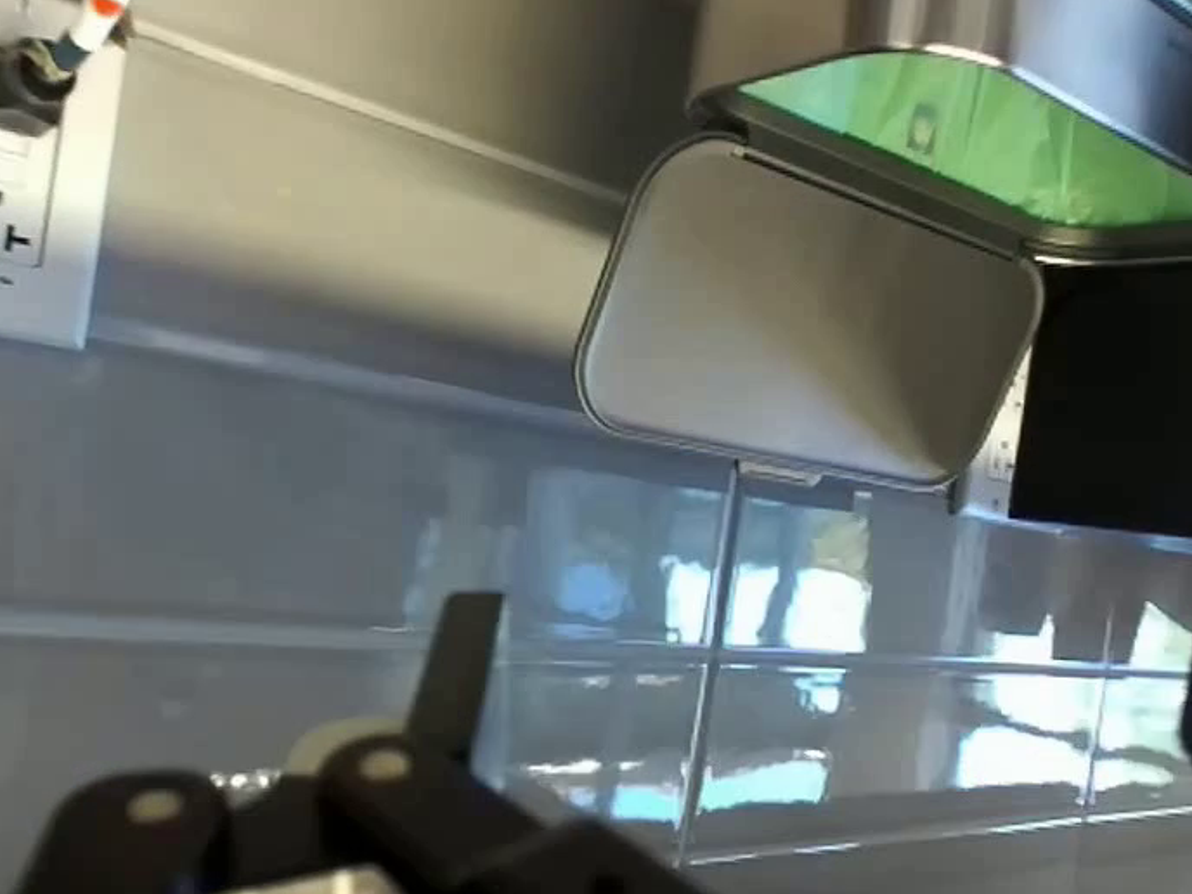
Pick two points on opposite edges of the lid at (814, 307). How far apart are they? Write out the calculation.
Physical size ~ 11.5 cm
Edges: (750, 464), (862, 192)
Apparent size = sqrt((862 - 750)**2 + (464 - 192)**2) = 294 px
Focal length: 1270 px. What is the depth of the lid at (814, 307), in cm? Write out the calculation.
Depth = focal length * physical size / apparent size = 1270 * 11.5 / 294 = 49.7 cm
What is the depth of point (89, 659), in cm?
45.9
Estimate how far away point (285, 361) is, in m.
0.490
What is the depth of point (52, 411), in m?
0.439
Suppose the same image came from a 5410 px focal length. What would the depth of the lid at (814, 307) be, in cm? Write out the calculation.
Depth = focal length * physical size / apparent size = 5410 * 11.5 / 294 = 211.6 cm
